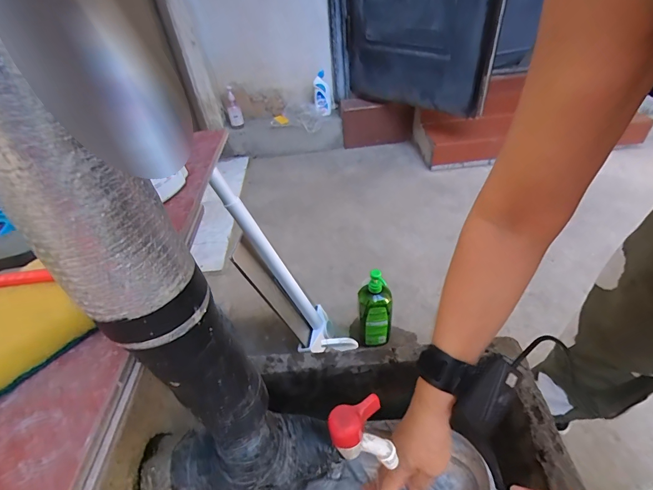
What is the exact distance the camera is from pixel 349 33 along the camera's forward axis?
6.232 ft

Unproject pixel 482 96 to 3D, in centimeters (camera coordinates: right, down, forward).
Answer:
(68.6, -65.2, 151.2)

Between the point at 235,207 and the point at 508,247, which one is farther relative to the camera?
the point at 235,207

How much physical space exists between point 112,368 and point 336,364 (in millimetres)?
385

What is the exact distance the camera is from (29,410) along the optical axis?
0.20 metres

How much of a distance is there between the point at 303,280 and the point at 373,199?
0.60m

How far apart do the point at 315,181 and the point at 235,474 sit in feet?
5.48

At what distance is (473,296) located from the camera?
0.34 meters

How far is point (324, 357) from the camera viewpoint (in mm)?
552

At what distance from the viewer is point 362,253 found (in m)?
1.41

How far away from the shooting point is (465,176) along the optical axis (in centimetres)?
170.6

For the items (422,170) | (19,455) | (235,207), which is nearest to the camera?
(19,455)

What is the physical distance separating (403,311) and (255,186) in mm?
1065

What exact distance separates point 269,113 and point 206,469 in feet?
6.90

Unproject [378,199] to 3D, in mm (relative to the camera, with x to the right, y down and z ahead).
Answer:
(252, -220, 1657)

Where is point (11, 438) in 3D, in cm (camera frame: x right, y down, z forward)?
(-16.8, 10.3, 18.3)

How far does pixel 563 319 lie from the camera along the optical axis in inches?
28.02

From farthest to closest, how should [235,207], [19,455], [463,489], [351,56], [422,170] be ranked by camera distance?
[351,56] > [422,170] > [235,207] > [463,489] > [19,455]

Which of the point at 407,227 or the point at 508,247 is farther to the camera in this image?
the point at 407,227

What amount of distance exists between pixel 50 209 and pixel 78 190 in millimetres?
11

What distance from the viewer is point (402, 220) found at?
5.018 ft

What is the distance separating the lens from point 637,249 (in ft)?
1.79

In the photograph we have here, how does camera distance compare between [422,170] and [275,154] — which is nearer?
[422,170]
